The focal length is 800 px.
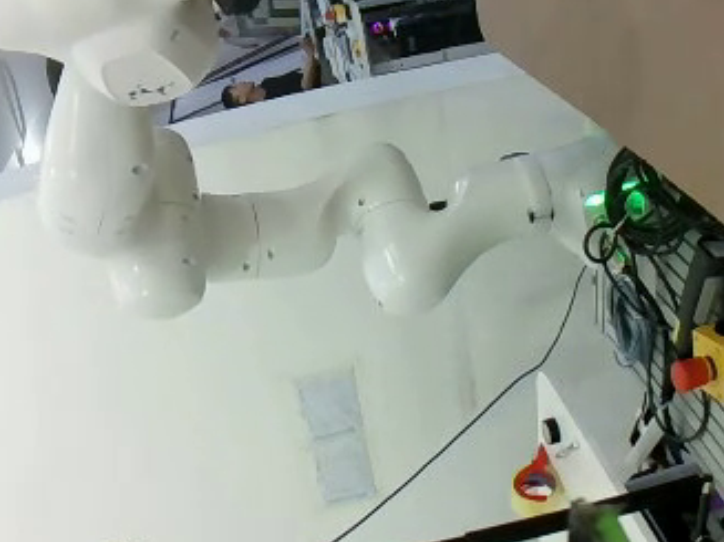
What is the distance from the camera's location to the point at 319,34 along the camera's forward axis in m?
4.074

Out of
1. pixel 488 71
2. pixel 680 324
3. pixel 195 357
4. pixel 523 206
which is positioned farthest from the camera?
pixel 195 357

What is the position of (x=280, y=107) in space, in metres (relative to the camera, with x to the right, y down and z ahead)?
(-0.225, -0.452, 2.155)

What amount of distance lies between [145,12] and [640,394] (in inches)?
43.22

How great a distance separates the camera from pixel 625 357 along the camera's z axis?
1.268 metres

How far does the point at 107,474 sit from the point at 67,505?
0.731 feet

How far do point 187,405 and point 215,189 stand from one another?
0.745m

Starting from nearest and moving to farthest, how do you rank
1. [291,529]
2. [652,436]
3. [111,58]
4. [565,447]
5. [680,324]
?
[111,58] < [680,324] < [652,436] < [565,447] < [291,529]

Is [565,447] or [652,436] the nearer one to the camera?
[652,436]

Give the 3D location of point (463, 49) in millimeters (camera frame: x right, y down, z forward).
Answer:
(489, -1074, 3735)

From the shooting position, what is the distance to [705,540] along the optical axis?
993 millimetres

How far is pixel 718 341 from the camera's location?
0.851 metres

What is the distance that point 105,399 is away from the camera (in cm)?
237.8

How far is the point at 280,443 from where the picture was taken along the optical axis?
8.436ft

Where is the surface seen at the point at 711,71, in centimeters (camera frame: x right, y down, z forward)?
(27.6, -16.1, 57.7)

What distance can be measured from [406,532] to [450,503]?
0.203 metres

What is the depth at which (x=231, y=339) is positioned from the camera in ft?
7.707

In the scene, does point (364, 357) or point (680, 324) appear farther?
point (364, 357)

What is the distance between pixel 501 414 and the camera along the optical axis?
8.679 feet

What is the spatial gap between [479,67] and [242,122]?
678 mm

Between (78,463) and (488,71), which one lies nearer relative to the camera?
(488,71)

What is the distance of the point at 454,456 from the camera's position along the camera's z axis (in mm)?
2698

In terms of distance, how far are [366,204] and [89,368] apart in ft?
5.289
